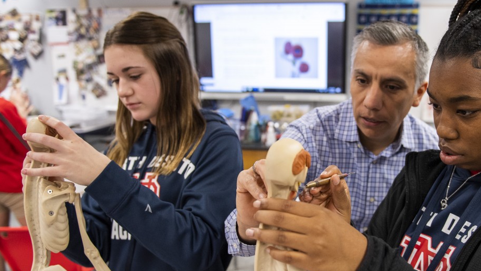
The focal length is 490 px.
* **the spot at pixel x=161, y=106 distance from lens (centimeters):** 97.0
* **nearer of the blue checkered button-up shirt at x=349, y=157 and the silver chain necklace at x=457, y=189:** silver chain necklace
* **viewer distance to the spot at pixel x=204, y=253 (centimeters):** 86.6
